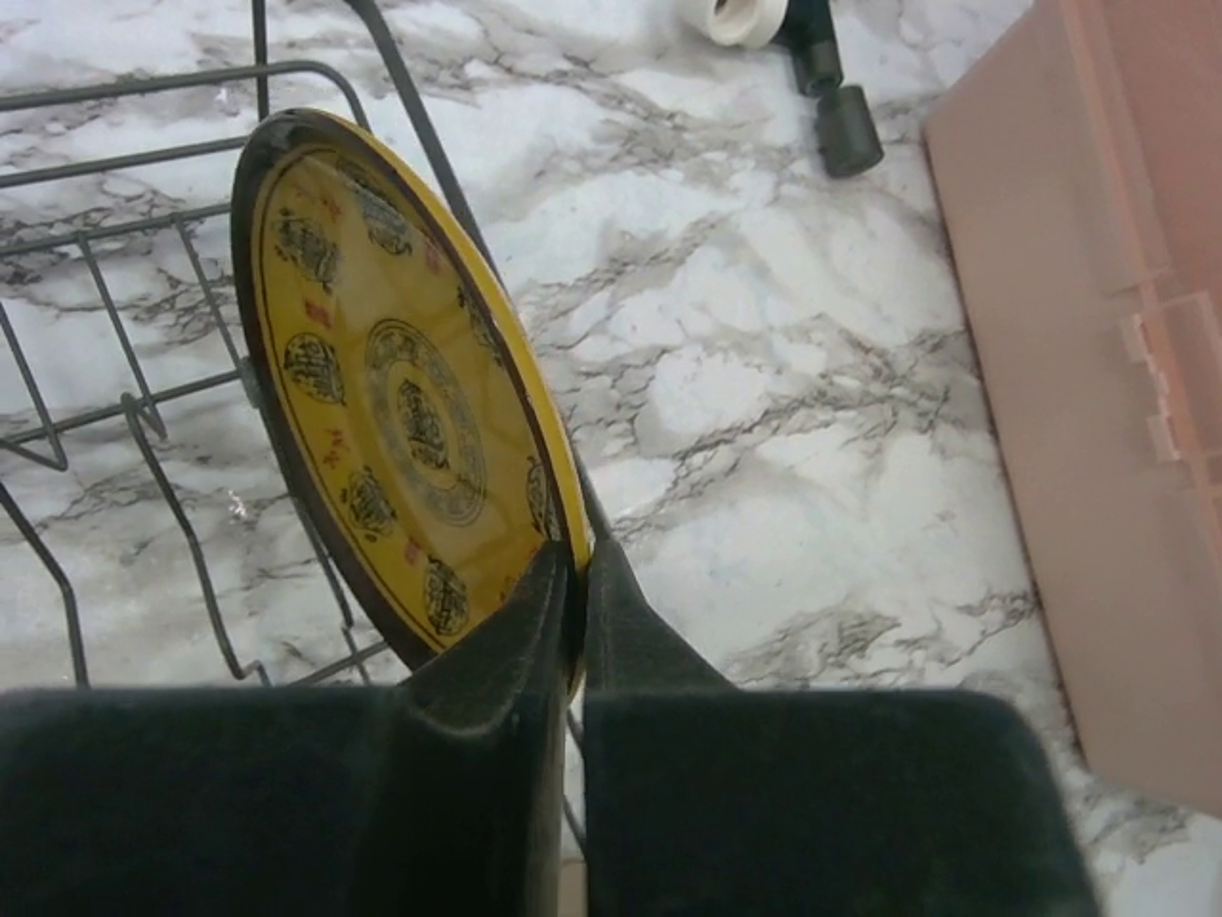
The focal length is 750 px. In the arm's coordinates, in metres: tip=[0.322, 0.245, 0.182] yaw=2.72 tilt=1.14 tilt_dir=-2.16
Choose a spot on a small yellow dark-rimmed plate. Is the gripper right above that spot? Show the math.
Small yellow dark-rimmed plate: at (413, 421)
Spot straight below the gripper: (456, 606)
Gap right in the image ≈ -0.031 m
Gap up in the image ≈ 0.039 m
Image right, in the arm's axes = (cos(yaw), sin(yaw)) = (cos(2.72), sin(2.72)) = (-0.912, 0.409)
Image up, in the arm's axes = (-sin(yaw), cos(yaw)) = (-0.409, -0.912)
Move = gap right × image right + gap up × image up = -0.031 × (-0.912, 0.409) + 0.039 × (-0.409, -0.912) = (0.012, -0.048) m
New position = tip + move = (0.322, 0.245) + (0.012, -0.048) = (0.334, 0.197) m
Distance to move = √(0.012² + (-0.048)²) = 0.049 m
Lined up (within 0.02 m)? 0.049 ≥ 0.02, so no
